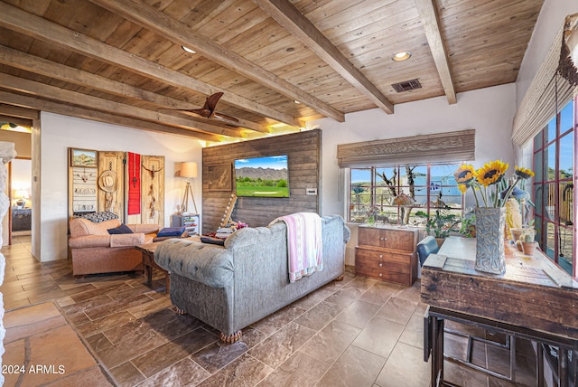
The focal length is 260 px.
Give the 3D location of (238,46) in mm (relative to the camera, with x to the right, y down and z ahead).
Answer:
(-487, -1426, 2564)

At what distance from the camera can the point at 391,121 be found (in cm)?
418

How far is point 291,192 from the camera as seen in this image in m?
5.12

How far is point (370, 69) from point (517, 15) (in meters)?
1.28

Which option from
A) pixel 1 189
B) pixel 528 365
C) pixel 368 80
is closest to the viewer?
pixel 1 189

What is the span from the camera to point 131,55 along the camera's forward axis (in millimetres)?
2717

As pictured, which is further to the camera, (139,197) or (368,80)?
(139,197)

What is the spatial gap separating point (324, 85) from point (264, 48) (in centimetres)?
118

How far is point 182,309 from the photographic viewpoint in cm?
266

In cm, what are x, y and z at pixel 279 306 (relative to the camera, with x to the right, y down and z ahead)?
(-10, 115, 268)

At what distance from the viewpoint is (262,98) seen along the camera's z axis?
406 centimetres

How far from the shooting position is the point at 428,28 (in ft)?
6.75

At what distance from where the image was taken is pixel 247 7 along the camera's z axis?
203 centimetres

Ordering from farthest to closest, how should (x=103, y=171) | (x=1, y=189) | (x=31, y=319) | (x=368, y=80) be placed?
1. (x=103, y=171)
2. (x=368, y=80)
3. (x=31, y=319)
4. (x=1, y=189)

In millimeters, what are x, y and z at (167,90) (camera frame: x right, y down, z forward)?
(-1757, -1483, 3816)

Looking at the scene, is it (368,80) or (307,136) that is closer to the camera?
(368,80)

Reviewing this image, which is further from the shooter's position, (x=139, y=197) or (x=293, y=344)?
(x=139, y=197)

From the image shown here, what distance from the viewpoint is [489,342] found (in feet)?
6.84

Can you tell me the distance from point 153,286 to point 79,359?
1.69 meters

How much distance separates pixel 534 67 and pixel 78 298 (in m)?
5.13

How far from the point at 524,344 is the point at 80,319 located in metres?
4.03

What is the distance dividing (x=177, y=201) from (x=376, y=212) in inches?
185

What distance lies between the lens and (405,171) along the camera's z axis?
4.15 meters
